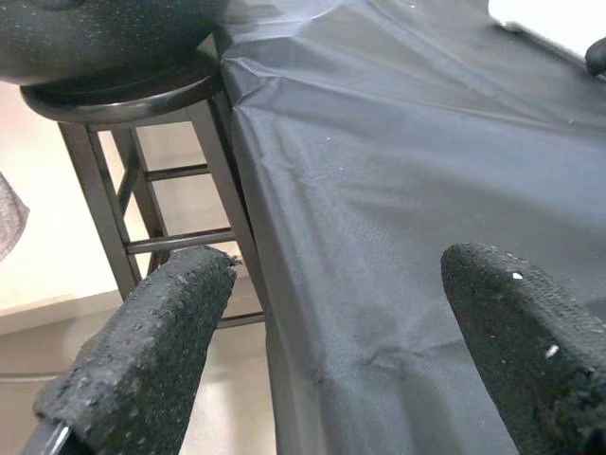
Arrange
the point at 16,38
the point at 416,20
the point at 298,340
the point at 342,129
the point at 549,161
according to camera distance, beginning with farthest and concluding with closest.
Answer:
1. the point at 416,20
2. the point at 16,38
3. the point at 342,129
4. the point at 549,161
5. the point at 298,340

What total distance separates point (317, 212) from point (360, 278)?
0.156 feet

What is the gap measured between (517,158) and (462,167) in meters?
0.03

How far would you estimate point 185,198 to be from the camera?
2.801ft

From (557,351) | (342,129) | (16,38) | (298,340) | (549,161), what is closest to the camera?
(557,351)

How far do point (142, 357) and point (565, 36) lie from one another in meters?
0.39

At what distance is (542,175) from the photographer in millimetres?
192

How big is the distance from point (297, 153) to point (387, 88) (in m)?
0.10

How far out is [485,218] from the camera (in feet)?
0.57

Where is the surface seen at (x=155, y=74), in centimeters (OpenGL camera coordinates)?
(-17.3, 17.4, -44.0)

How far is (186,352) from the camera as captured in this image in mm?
74

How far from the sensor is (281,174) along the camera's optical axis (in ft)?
0.73

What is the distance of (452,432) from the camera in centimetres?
11.0

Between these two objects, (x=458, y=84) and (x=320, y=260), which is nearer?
(x=320, y=260)

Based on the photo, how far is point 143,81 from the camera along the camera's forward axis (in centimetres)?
43.5

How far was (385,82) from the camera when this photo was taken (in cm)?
29.5

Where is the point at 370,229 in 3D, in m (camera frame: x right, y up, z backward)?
(0.030, -0.001, -0.181)

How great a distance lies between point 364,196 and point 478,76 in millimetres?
167

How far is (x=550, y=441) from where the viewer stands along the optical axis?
63 millimetres

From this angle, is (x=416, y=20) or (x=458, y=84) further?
(x=416, y=20)

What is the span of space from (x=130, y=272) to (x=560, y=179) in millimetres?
653

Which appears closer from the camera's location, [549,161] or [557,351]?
[557,351]

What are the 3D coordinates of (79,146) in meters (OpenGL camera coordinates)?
(-0.303, 0.107, -0.510)
